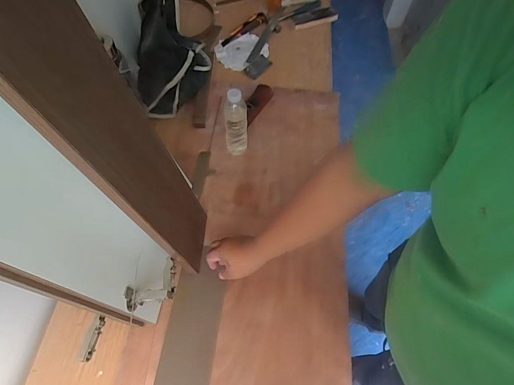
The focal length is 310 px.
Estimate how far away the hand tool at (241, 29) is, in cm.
109.7
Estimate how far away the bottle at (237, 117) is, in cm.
79.1
